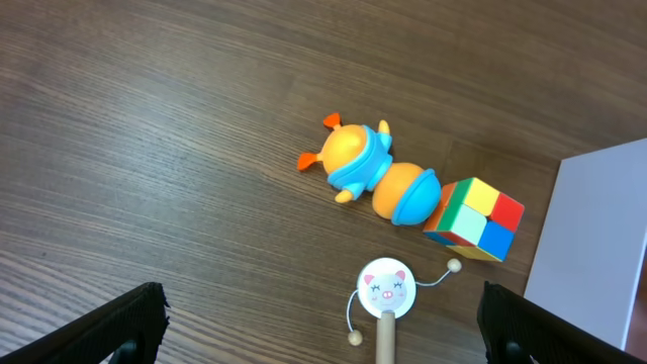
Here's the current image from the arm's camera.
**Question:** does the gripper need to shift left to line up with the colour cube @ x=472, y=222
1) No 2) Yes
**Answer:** 1)

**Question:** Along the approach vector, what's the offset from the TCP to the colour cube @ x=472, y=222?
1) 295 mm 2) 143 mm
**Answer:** 2)

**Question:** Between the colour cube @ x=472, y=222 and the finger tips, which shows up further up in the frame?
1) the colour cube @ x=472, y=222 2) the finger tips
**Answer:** 1)

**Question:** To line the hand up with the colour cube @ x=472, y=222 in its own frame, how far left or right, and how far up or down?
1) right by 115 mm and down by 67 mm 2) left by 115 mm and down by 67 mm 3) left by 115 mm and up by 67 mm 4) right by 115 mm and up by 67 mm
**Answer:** 1)

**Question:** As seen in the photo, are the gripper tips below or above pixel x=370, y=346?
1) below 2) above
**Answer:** 2)

